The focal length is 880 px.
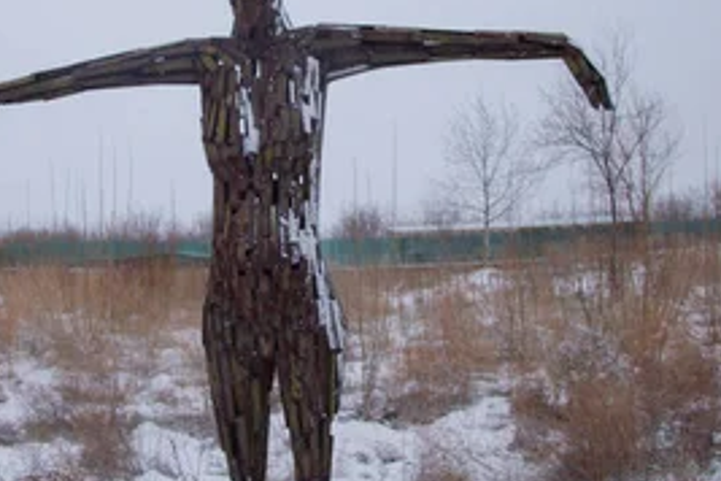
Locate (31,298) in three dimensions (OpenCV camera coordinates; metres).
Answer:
(-3.80, 0.66, 9.91)

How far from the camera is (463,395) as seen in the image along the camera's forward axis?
6.85 metres

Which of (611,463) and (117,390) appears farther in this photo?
(117,390)

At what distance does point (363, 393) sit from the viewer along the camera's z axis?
7128 mm

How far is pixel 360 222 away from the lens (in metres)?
13.2

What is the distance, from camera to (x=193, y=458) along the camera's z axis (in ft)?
17.8

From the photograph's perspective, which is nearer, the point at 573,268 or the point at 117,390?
the point at 117,390

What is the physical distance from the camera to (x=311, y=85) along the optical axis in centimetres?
313

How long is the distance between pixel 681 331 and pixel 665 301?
0.95 ft

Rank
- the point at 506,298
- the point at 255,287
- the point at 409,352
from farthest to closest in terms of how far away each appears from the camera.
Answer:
the point at 506,298
the point at 409,352
the point at 255,287

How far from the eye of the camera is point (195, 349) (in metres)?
8.38

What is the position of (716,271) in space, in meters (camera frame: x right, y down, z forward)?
(3.82, 0.30, 9.90)

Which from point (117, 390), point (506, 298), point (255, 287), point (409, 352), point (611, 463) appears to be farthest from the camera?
point (506, 298)

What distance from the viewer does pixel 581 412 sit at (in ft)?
16.6

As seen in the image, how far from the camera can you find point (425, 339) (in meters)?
8.51

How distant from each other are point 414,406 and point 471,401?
49 centimetres

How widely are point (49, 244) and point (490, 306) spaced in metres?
7.25

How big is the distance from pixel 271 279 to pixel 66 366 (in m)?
5.37

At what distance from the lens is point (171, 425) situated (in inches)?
241

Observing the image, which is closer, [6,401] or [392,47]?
[392,47]

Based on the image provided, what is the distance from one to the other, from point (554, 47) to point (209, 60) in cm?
123

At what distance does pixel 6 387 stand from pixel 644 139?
754 cm

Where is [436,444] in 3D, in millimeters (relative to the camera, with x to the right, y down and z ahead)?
(413, 1142, 5147)
